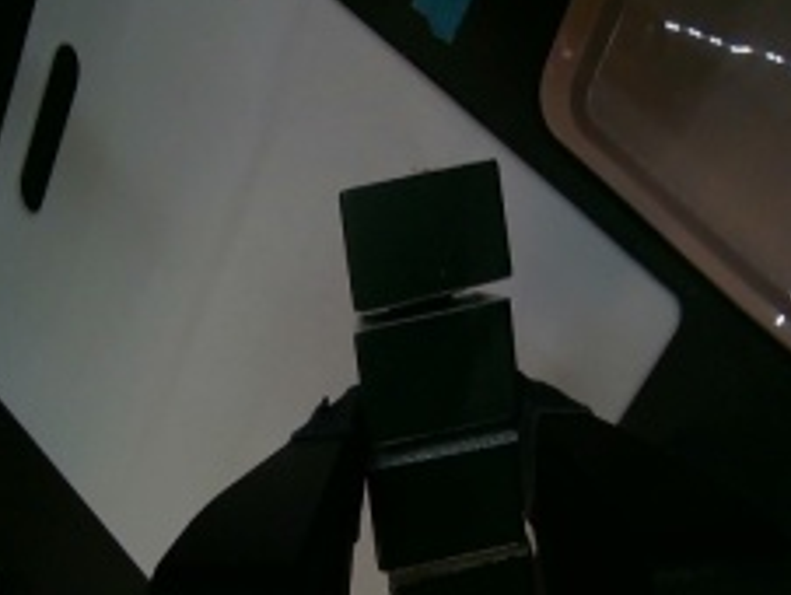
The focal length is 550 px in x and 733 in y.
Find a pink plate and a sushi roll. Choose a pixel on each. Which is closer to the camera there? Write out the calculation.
Pink plate: pixel (740, 113), depth ≈ 22.2 cm
Sushi roll: pixel (425, 281), depth ≈ 12.0 cm
Comparison: 12.0 < 22.2
Closer to the camera: sushi roll
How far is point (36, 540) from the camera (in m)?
0.383
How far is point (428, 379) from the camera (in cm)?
12.1
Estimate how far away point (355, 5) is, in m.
0.275
